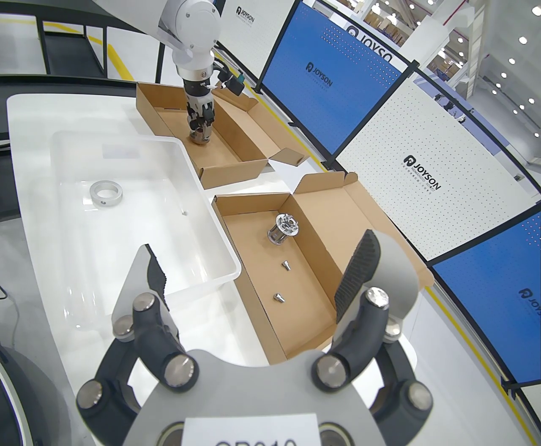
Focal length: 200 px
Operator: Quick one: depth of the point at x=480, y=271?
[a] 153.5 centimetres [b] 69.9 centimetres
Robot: a
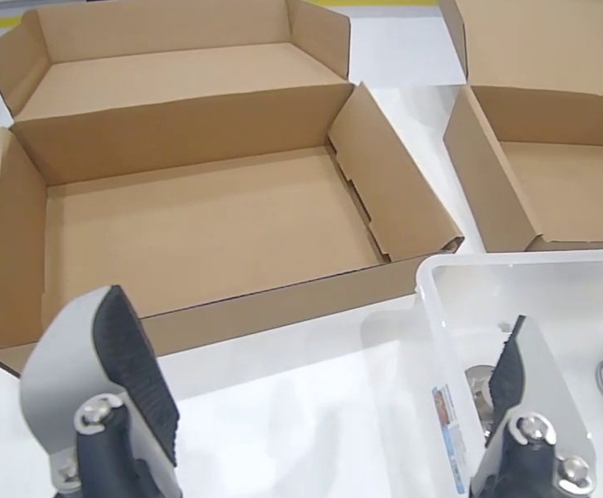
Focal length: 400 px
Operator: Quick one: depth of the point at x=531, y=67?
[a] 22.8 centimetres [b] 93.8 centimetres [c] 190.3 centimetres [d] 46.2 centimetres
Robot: d
